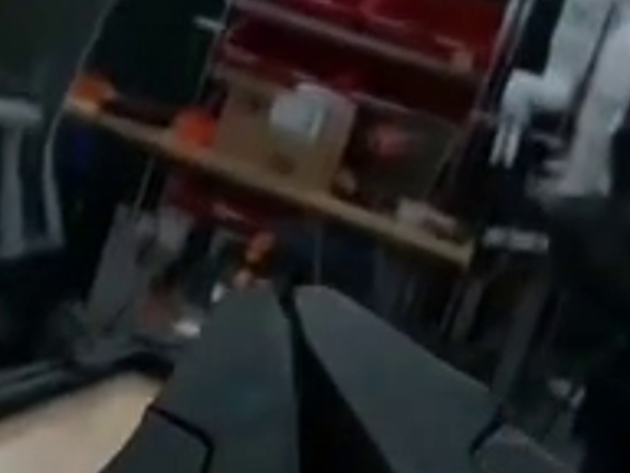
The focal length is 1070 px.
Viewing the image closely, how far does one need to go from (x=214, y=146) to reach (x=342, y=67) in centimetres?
110.6

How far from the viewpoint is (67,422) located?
698 millimetres

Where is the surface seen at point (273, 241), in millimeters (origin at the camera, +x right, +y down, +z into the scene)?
(-120, 10, 2953)

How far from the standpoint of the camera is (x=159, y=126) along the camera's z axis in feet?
10.31

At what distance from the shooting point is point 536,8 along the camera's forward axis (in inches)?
157.47

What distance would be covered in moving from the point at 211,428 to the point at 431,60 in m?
3.85

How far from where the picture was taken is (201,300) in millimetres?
2691

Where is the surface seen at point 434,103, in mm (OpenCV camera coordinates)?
(433, -494, 3943)

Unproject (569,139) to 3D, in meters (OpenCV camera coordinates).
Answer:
(0.559, -0.218, 2.399)

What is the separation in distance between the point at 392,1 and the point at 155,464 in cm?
397.0

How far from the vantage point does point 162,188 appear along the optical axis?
11.535ft

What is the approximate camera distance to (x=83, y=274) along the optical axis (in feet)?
10.74

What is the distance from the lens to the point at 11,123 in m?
2.38

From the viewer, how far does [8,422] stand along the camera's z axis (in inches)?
26.21

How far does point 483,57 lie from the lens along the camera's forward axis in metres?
3.83

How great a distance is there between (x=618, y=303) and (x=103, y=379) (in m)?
0.38
